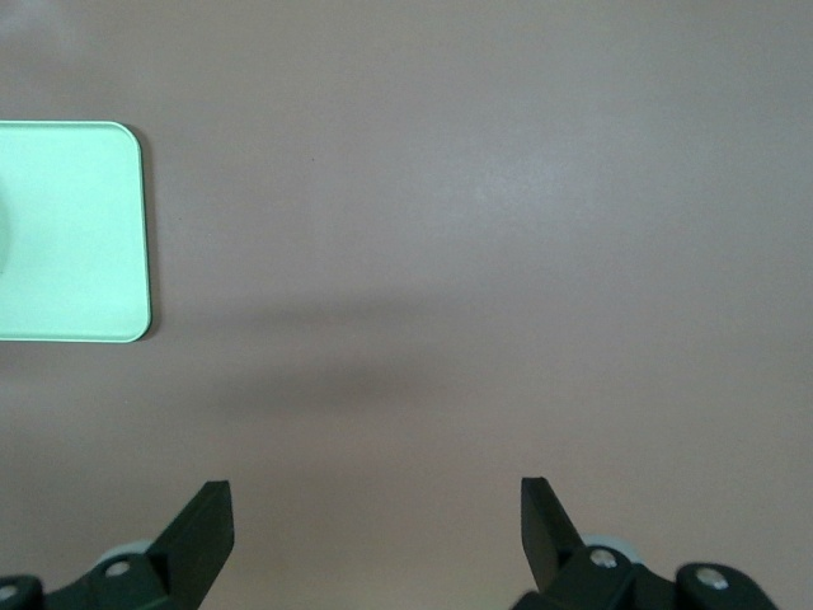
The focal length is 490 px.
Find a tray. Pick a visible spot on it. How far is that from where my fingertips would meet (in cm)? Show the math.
Where the fingertips would meet: pixel (377, 486), depth ≈ 16.4 cm
Tray: pixel (74, 278), depth ≈ 61.1 cm
Forward = object depth - fingertip depth = 61.1 - 16.4 = 44.7 cm
Right of the fingertips ≈ -41.0 cm
Down from the fingertips ≈ -9.5 cm
Straight-line distance = sqrt(forward^2 + right^2 + down^2) = sqrt(44.7^2 + (-41.0)^2 + (-9.5)^2) = 61.4 cm
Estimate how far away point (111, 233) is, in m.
0.60
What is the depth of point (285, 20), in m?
0.55
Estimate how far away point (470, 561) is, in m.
0.65
